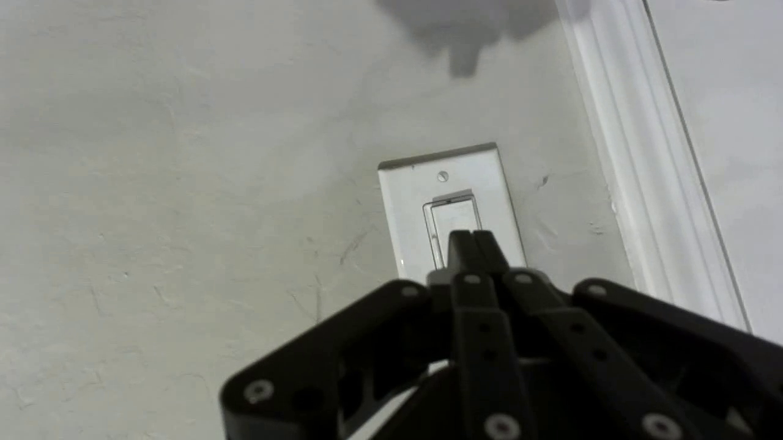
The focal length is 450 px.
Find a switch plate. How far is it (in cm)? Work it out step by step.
Location: (455, 178)
Edge pixels: (388, 225), (511, 203)
Size in the image = √((511 - 388)² + (225 - 203)²) = 125 px
Actual size ≈ 8.0 cm
Depth = focal length × actual size / size in the image = 450 × 8.0 / 125 = 28.8 cm
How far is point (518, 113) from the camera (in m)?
0.30
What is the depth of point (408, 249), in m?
0.28
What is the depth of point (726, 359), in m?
0.10
